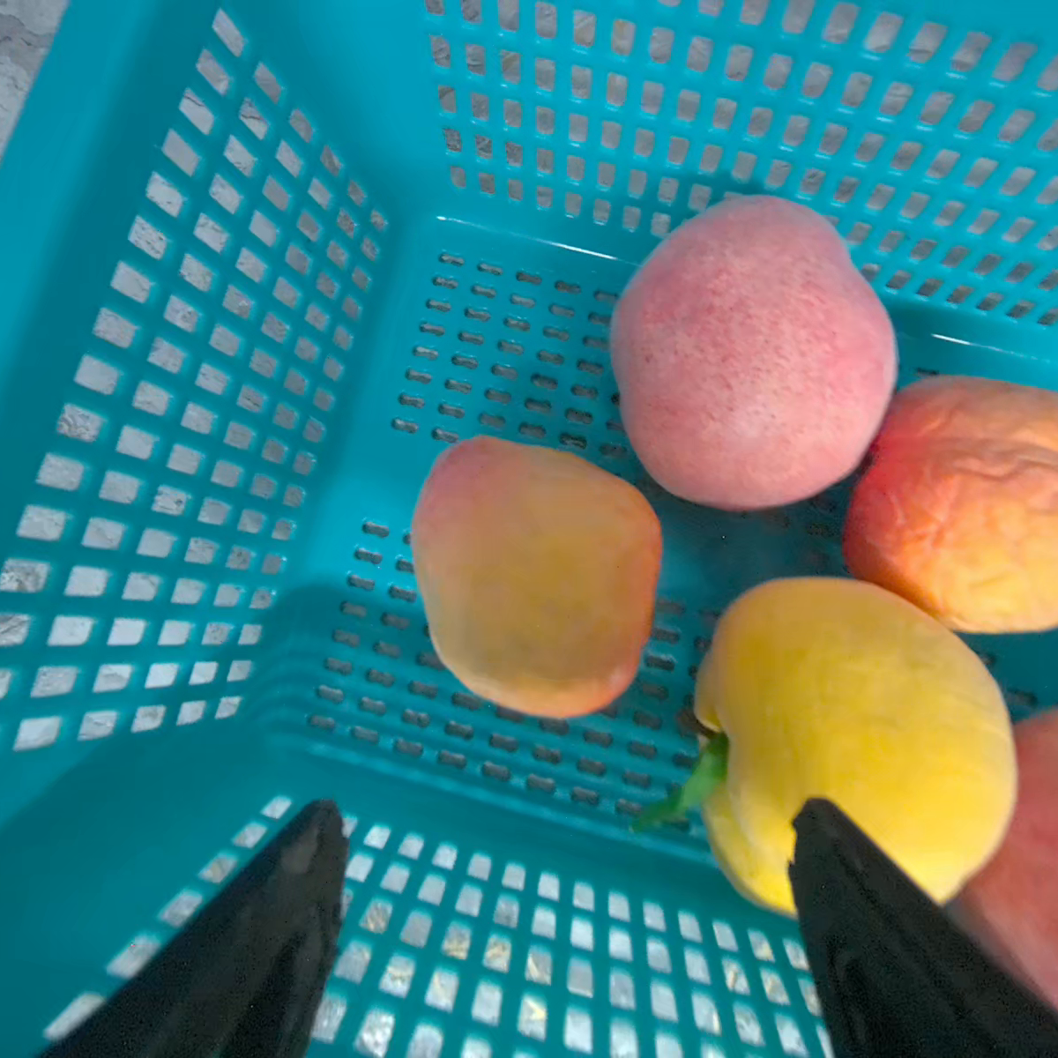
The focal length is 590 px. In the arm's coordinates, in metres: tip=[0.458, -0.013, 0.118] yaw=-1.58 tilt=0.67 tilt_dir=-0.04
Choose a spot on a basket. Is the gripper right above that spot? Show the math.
Basket: pixel (14, 319)
Where the gripper would land: (566, 729)
Offset right in the picture ≈ -0.106 m
Offset up in the picture ≈ 0.085 m
Picture right, in the arm's axes = (cos(yaw), sin(yaw)) = (cos(-1.58), sin(-1.58)) = (-0.009, -1.000)
Picture up, in the arm's axes = (-sin(yaw), cos(yaw)) = (1.000, -0.009)
Move = offset right * picture right + offset up * picture up = -0.106 * (-0.009, -1.000) + 0.085 * (1.000, -0.009) = (0.086, 0.105) m
Goal = tip + move = (0.458, -0.013) + (0.086, 0.105) = (0.544, 0.092) m
Distance to move = sqrt(0.086^2 + 0.105^2) = 0.136 m
Lined up (within 0.02 m)? 0.136 >= 0.02, so no
